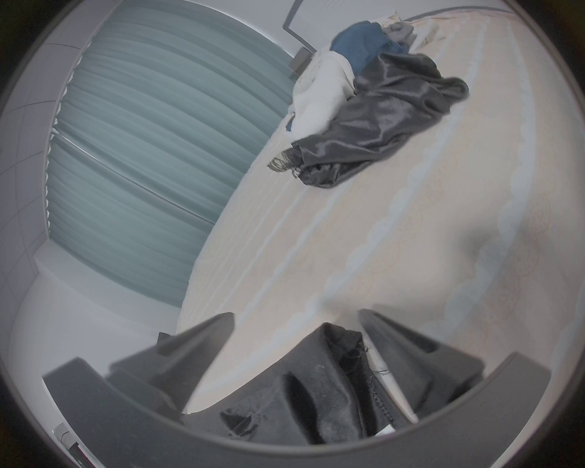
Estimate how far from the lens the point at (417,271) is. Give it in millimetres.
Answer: Roughly 85 mm.
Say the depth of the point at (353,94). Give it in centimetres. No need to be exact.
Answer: Maybe 17 cm.
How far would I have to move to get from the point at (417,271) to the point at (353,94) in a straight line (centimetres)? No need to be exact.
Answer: Best guess: 23 cm.
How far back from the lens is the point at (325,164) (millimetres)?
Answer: About 186 mm from the camera.
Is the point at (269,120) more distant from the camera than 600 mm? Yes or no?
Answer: Yes
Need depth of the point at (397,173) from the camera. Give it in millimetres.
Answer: Approximately 124 mm.
